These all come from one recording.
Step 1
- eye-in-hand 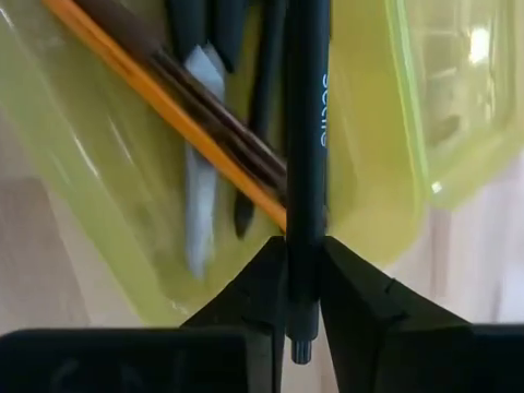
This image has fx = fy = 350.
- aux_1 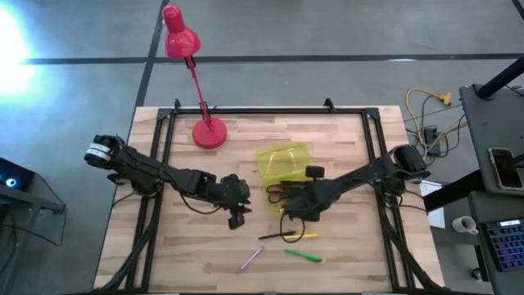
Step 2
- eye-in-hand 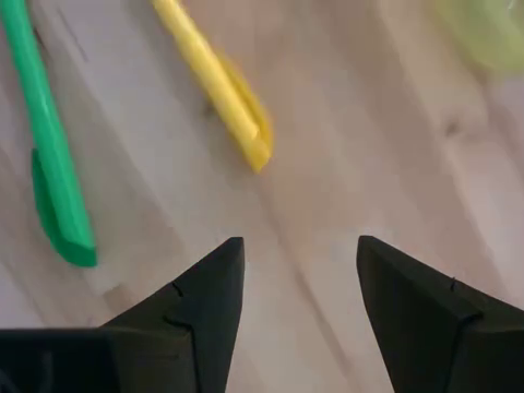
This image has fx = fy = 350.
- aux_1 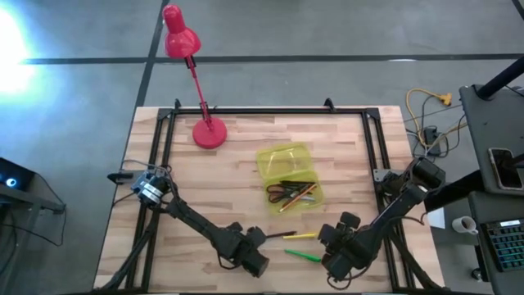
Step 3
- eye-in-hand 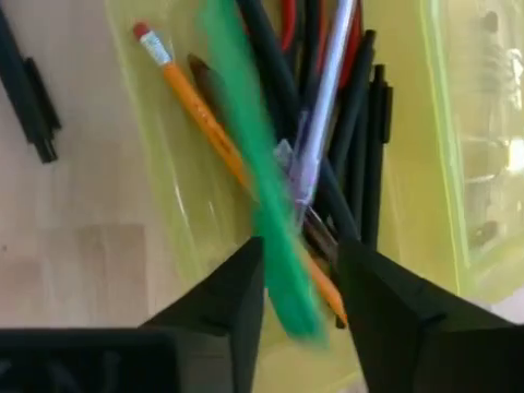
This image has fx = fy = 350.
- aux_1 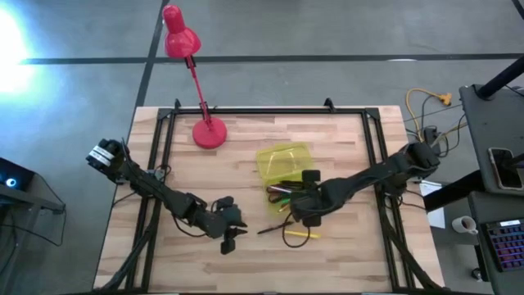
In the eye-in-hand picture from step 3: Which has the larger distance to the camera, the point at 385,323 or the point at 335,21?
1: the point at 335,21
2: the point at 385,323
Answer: 1
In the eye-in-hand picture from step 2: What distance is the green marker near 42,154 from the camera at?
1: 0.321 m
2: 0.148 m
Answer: 2
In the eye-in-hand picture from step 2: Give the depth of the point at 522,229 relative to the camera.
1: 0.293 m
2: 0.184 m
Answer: 2
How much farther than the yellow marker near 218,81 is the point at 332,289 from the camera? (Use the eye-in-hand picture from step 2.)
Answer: 0.024 m
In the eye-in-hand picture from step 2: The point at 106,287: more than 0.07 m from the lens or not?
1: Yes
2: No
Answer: 1
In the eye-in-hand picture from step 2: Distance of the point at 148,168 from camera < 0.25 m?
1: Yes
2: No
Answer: 1
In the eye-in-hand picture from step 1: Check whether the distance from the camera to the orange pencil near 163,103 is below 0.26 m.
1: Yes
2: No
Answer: 1
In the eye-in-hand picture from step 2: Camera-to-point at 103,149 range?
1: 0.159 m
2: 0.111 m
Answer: 1
